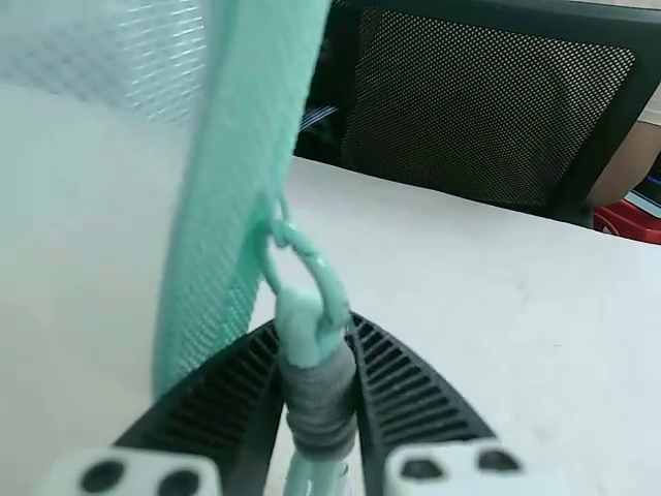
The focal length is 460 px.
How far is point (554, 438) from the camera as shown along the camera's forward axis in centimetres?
26.8

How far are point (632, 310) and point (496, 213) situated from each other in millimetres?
142

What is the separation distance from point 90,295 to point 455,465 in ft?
1.030

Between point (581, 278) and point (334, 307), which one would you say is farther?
point (581, 278)

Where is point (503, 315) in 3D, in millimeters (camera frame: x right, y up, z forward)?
(120, -49, 342)

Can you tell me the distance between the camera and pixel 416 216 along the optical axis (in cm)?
43.3

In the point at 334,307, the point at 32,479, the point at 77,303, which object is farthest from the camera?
the point at 77,303

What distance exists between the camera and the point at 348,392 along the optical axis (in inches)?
4.27

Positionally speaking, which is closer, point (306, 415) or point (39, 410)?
point (306, 415)

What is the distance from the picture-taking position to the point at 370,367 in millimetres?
105

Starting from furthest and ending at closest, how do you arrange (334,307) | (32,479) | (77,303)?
(77,303) → (32,479) → (334,307)

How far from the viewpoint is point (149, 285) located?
337 mm

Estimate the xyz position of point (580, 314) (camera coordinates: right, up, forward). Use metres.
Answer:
(0.181, -0.050, 0.352)

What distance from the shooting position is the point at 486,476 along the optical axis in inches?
2.87

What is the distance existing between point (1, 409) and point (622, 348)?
39.2cm

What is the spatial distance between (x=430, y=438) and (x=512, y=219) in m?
0.394

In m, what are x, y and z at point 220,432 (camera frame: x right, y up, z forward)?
(-0.022, -0.034, 0.087)

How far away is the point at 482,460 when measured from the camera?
0.077 meters

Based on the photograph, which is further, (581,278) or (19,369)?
(581,278)

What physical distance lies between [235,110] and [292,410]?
0.242 feet

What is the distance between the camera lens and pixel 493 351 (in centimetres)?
31.5

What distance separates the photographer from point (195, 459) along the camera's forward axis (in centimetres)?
7.5

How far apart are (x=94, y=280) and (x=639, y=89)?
1.769ft
